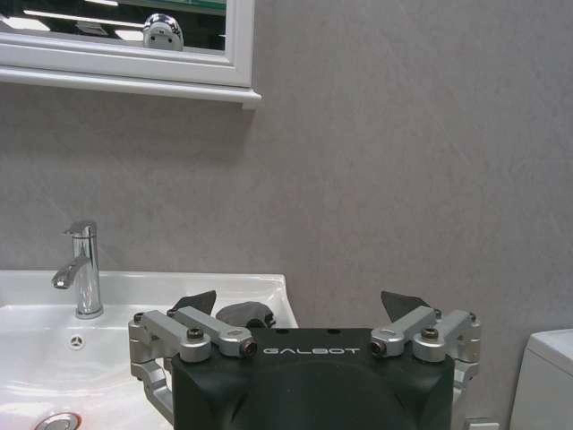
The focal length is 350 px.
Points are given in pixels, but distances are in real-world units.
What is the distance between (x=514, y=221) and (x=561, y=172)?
6.76 inches

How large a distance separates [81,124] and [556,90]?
1081mm

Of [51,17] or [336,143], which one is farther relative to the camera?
[336,143]

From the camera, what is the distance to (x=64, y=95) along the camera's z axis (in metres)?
0.684

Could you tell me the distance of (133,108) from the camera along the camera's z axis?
707mm

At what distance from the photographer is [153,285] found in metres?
0.754

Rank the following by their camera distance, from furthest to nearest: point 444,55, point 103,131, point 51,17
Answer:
point 444,55 > point 103,131 > point 51,17

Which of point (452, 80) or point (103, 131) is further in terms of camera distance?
point (452, 80)

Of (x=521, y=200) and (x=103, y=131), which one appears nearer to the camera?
(x=103, y=131)

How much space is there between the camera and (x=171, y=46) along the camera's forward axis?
24.13 inches

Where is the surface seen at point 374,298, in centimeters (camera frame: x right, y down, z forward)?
(23.1, 19.8, 86.5)

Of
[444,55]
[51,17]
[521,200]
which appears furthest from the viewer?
[521,200]

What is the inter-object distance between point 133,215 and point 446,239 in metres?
0.738

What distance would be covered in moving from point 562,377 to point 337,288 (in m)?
0.581

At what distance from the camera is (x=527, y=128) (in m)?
0.840

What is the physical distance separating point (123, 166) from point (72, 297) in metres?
0.297

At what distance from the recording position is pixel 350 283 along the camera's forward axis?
852 mm

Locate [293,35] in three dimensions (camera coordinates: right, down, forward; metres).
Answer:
(0.025, -0.386, 0.727)

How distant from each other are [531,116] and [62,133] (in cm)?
105.8

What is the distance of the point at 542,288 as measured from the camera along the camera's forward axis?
3.059 ft

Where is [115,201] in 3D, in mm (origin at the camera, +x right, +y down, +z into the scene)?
(-351, -38, 734)

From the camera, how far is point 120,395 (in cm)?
63.8

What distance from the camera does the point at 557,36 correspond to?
80.8 centimetres
